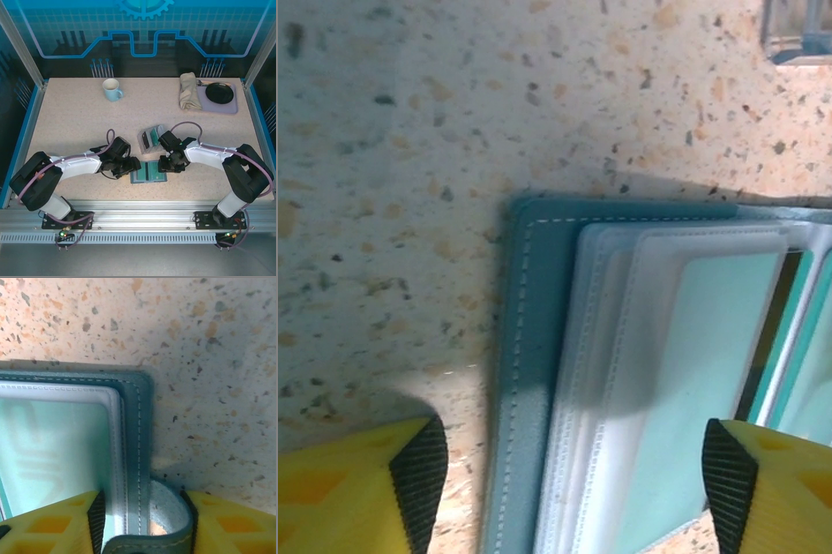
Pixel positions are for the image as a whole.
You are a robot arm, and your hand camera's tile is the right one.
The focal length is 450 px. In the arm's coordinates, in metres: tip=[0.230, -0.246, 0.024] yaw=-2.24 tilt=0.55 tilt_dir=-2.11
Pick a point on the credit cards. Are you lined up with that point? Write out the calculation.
Credit cards: pixel (706, 359)
Spot straight below the gripper: (563, 428)
Offset right in the image ≈ 0.038 m
Offset up in the image ≈ 0.006 m
Image right, in the arm's axes = (cos(yaw), sin(yaw)) = (cos(-2.24), sin(-2.24)) = (-0.620, -0.784)
Image up, in the arm's axes = (-sin(yaw), cos(yaw)) = (0.784, -0.620)
Move = offset right × image right + offset up × image up = 0.038 × (-0.620, -0.784) + 0.006 × (0.784, -0.620) = (-0.019, -0.034) m
Goal = tip + move = (0.230, -0.246) + (-0.019, -0.034) = (0.211, -0.280) m
Distance to move = √((-0.019)² + (-0.034)²) = 0.039 m
Lined up (within 0.02 m)? 0.039 ≥ 0.02, so no
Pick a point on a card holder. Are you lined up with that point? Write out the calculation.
Card holder: pixel (516, 382)
Spot straight below the gripper: (563, 428)
Offset right in the image ≈ -0.008 m
Offset up in the image ≈ 0.012 m
Image right, in the arm's axes = (cos(yaw), sin(yaw)) = (cos(-2.24), sin(-2.24)) = (-0.620, -0.784)
Image up, in the arm's axes = (-sin(yaw), cos(yaw)) = (0.784, -0.620)
Move = offset right × image right + offset up × image up = -0.008 × (-0.620, -0.784) + 0.012 × (0.784, -0.620) = (0.014, -0.001) m
Goal = tip + move = (0.230, -0.246) + (0.014, -0.001) = (0.244, -0.247) m
Distance to move = √(0.014² + (-0.001)²) = 0.014 m
Lined up (within 0.02 m)? 0.014 < 0.02, so yes
